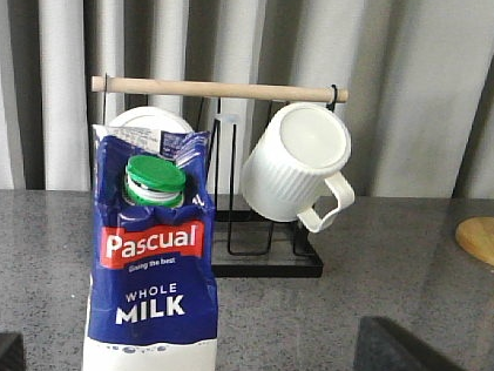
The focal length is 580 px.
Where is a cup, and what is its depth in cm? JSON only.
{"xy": [299, 155], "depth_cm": 49.9}
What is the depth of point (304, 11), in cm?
68.9
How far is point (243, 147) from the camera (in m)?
0.74
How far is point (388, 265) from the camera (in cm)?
61.7
